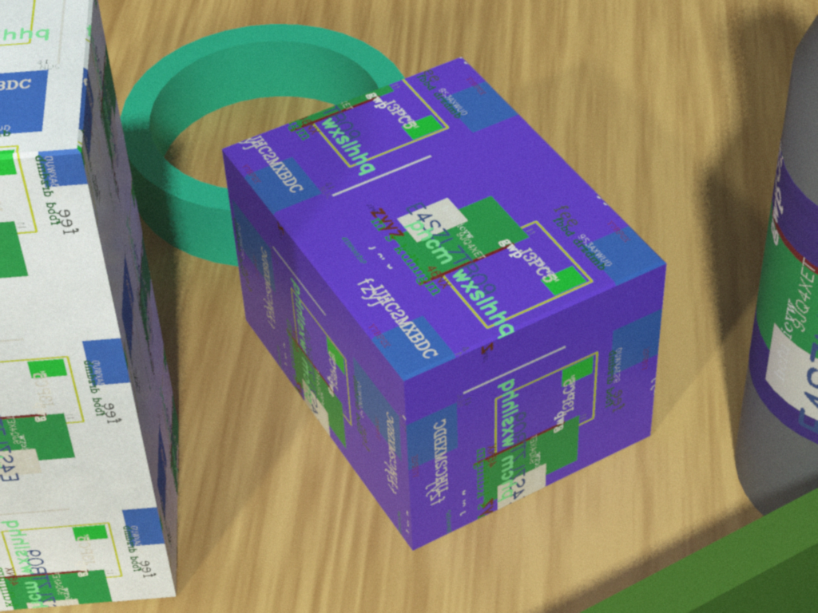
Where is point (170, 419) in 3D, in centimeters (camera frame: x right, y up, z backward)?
(-6.6, -3.1, -50.3)

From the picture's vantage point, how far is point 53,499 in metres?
0.45

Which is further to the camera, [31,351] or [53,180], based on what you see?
[31,351]

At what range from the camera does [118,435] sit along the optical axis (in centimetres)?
43.4

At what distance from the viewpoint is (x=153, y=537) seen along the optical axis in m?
0.46

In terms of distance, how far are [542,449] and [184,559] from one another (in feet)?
0.33

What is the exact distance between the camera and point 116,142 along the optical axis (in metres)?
0.43

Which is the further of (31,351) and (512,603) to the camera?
(512,603)

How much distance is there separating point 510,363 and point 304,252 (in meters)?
0.06

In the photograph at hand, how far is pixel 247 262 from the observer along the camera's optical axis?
527 millimetres

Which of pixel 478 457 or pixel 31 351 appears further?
pixel 478 457

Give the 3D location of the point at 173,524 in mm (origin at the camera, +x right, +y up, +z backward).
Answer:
(-64, -59, -491)

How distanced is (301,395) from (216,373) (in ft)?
0.09

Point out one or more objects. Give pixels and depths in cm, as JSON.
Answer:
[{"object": "box", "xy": [446, 296], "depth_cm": 46.0}]

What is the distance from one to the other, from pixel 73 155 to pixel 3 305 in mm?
47

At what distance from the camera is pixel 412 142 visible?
503 mm

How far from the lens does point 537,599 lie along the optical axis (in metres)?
0.48

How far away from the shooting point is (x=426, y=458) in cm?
46.6
